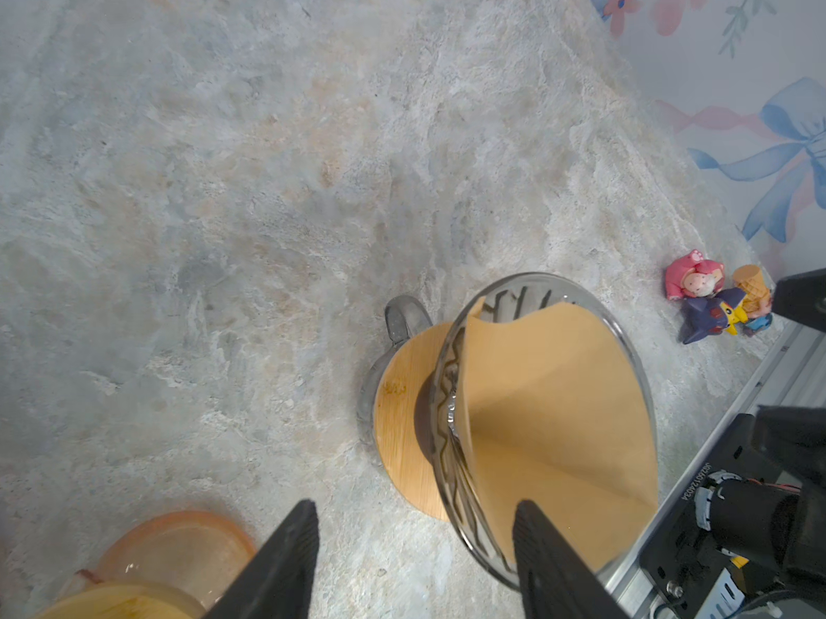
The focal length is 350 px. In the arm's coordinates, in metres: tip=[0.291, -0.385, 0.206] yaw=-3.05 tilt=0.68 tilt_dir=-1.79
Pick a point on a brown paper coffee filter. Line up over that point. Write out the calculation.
Brown paper coffee filter: at (551, 412)
Where the gripper would land: (358, 431)
Gap right in the picture: about 0.077 m
Gap up in the picture: about 0.021 m
Picture right, in the arm's axes = (cos(yaw), sin(yaw)) = (cos(-3.05), sin(-3.05)) = (-0.996, -0.091)
Picture up, in the arm's axes = (-sin(yaw), cos(yaw)) = (0.091, -0.996)
Move = gap right * picture right + gap up * picture up = 0.077 * (-0.996, -0.091) + 0.021 * (0.091, -0.996) = (-0.075, -0.028) m
Target = tip + move = (0.291, -0.385) + (-0.075, -0.028) = (0.216, -0.413) m
Length of the move = sqrt((-0.075)^2 + (-0.028)^2) = 0.080 m
Lined up before the move (within 0.02 m)? 0.080 >= 0.02, so no
